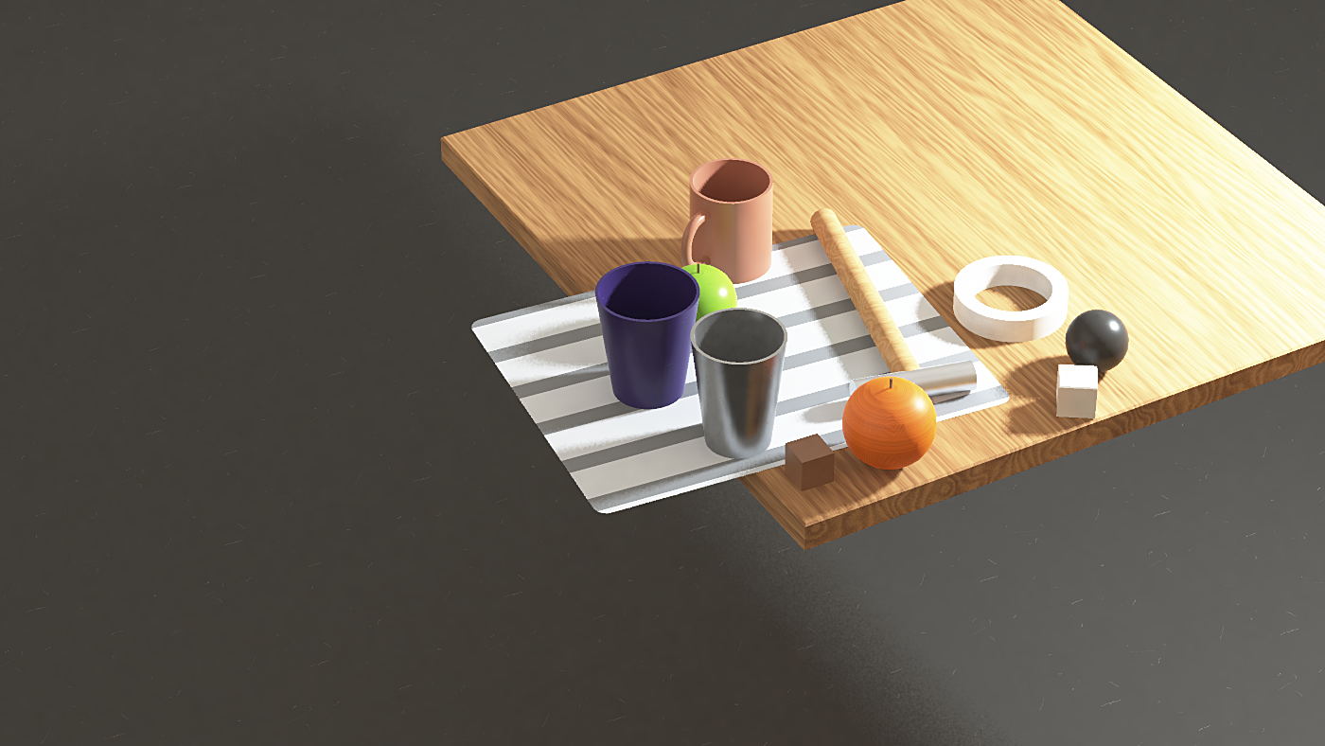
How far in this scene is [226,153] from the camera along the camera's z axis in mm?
4666

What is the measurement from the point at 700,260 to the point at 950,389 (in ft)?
0.935

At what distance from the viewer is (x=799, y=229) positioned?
325.4 cm

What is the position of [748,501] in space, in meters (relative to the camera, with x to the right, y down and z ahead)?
(0.101, 0.152, 4.048)

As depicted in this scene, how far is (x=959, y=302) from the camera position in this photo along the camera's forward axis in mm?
3120

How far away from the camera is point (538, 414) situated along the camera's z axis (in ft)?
9.914

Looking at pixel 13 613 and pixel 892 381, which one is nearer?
pixel 892 381

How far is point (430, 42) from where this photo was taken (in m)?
4.900

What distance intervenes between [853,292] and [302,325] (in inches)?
53.57

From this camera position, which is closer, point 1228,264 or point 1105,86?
point 1228,264

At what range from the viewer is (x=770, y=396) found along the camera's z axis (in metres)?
2.934

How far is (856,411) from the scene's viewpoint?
9.581 feet

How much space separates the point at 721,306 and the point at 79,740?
104.9 cm

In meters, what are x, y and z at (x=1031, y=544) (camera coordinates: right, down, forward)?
(0.428, 0.200, 3.979)

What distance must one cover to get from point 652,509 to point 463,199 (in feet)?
2.335

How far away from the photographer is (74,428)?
4171 mm

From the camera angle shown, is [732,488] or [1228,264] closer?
[1228,264]

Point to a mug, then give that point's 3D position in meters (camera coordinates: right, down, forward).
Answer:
(730, 219), at (0.062, -0.141, 3.138)
